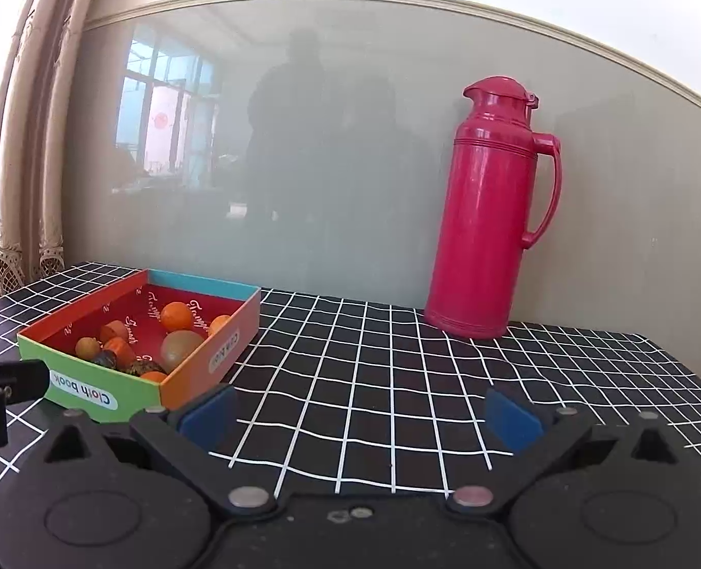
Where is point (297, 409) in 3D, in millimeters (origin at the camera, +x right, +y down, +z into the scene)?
(-46, 108, 316)

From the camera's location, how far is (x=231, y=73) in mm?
577

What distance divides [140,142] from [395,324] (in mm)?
582

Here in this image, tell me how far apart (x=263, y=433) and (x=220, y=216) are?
46.6 cm

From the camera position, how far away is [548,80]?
0.528 metres

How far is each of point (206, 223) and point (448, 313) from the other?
44.1cm

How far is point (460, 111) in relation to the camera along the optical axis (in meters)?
0.563

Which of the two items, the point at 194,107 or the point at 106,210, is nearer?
the point at 194,107

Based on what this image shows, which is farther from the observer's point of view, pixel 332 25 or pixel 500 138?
pixel 332 25

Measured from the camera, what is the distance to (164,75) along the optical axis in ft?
1.912

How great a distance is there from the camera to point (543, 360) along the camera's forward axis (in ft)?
1.523

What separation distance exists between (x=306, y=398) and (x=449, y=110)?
0.496 m

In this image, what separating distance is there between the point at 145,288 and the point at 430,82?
0.530 metres

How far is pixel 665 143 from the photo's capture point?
519 mm

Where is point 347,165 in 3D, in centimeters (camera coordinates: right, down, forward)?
(-0.5, -19.4, 60.3)

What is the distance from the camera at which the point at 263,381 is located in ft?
1.155

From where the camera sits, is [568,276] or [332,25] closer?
[332,25]

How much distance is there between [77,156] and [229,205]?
403 mm

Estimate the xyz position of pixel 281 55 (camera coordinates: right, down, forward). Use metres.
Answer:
(-0.120, -0.394, 0.564)

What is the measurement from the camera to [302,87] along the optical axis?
0.576 m

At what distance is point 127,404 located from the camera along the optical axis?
0.225 meters

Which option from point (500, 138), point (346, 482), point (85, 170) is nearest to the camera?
point (346, 482)

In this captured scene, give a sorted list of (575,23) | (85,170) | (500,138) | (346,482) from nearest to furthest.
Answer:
(346,482), (500,138), (575,23), (85,170)
